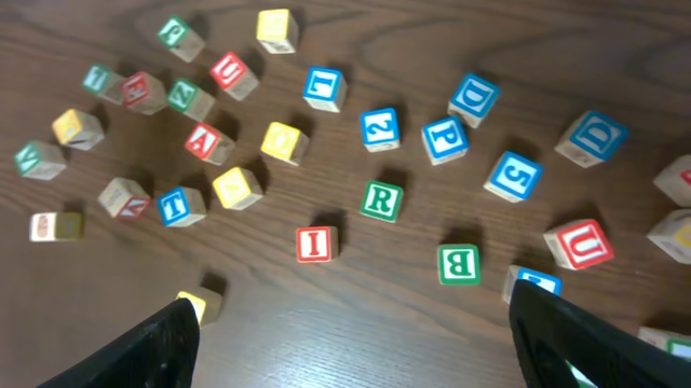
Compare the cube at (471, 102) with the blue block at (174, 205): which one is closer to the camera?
The cube, by the look of it.

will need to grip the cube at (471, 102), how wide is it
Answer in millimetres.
Something like 31 millimetres.

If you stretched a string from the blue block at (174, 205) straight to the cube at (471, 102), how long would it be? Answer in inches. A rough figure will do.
Around 11 inches.

